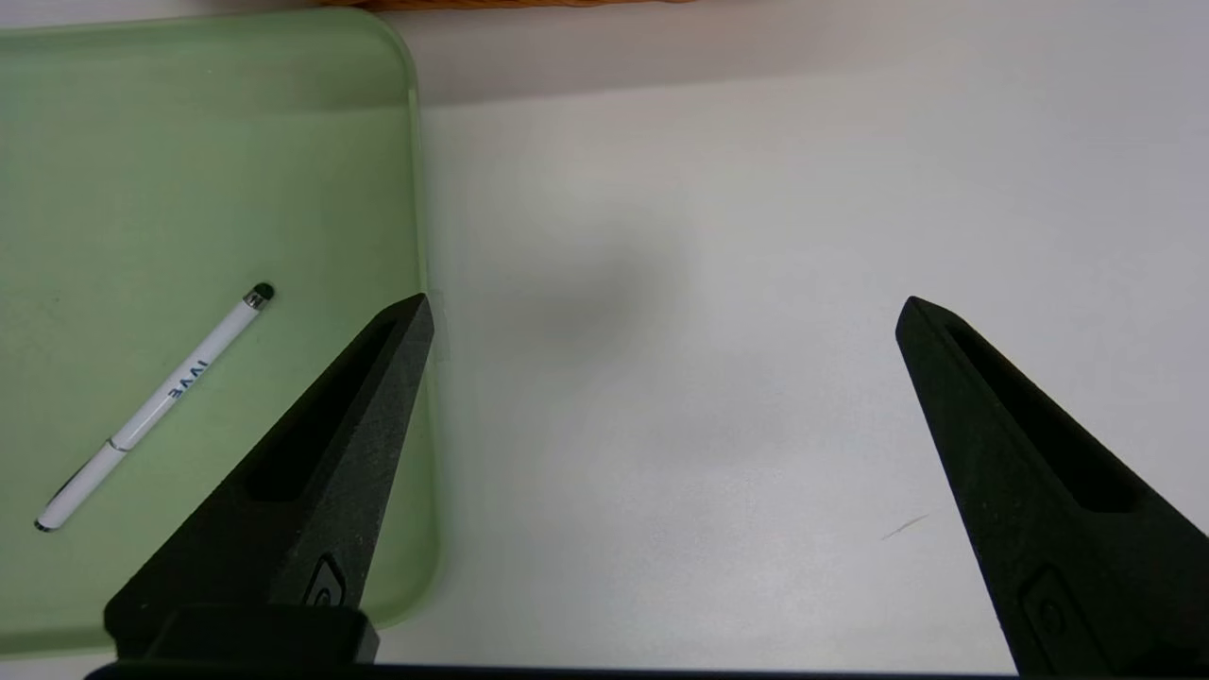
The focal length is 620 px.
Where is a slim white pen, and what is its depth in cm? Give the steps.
Position in the image: (157, 405)
Edges: (39, 530), (268, 284)
Span in pixels = sqrt((268 - 39)^2 + (530 - 284)^2) = 336 px
Actual span: about 14.1 cm
Depth = focal length * actual span / span in pixels = 620 * 14.1 / 336 = 26.0 cm
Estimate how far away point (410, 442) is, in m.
0.269
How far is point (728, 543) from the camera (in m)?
0.268
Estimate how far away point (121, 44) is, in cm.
27.8
